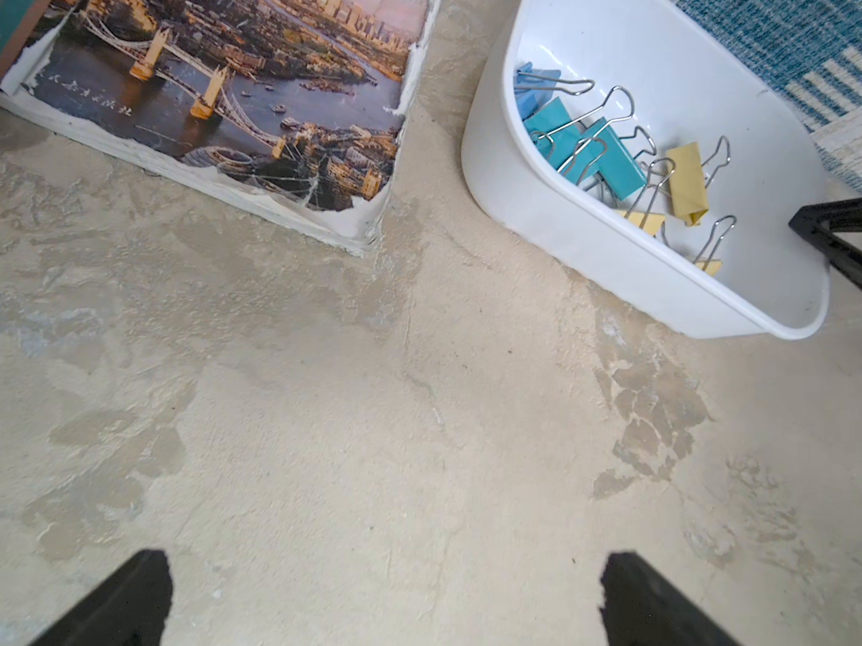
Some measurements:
To line up with the white storage box at (599, 27), the gripper must shift right.
Ignoring sideways offset, the white storage box at (599, 27) is ahead of the fingertips along the approach axis by 26.6 cm.
